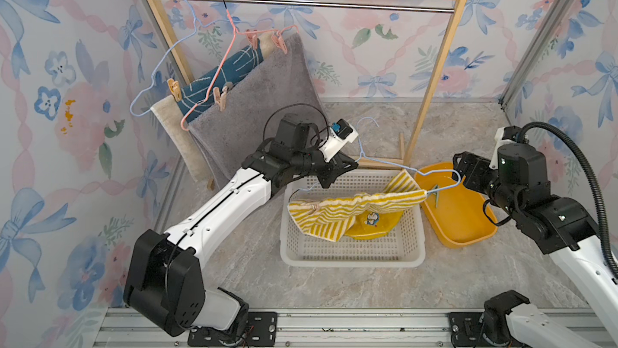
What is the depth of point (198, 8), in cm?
98.5
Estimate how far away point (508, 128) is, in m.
0.642
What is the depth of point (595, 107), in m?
0.839
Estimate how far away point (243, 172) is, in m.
0.570
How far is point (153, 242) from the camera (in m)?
0.434
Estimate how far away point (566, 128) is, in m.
0.963
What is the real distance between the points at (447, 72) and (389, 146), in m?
0.361
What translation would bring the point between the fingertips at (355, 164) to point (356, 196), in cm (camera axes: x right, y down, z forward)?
-0.3, 6.7, -4.9
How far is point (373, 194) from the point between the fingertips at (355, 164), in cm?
9.4
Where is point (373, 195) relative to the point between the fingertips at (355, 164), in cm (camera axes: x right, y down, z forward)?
3.5, 6.4, -6.4
